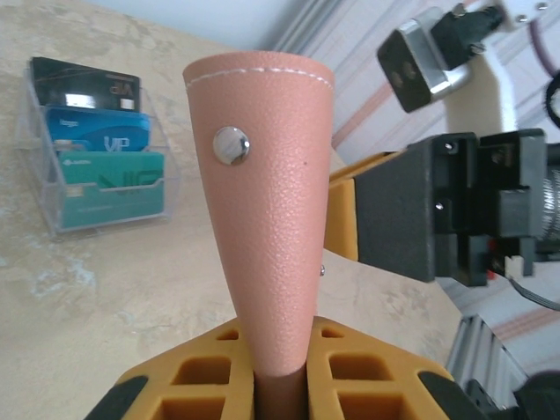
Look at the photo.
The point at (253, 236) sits 61 mm from the camera.
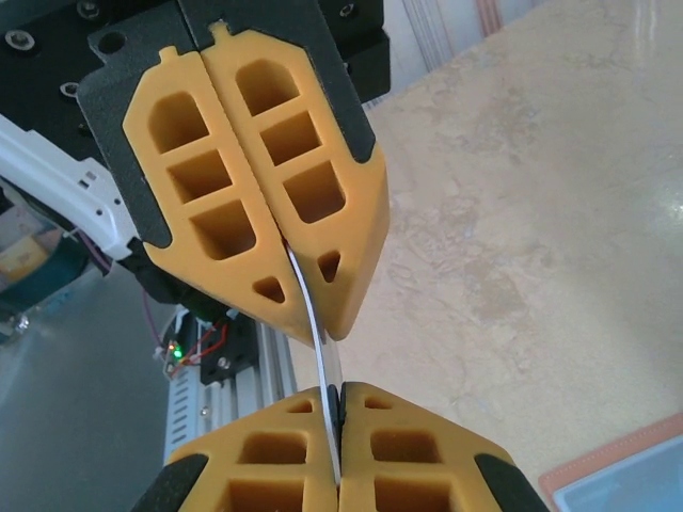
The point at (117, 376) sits 538 mm from the camera.
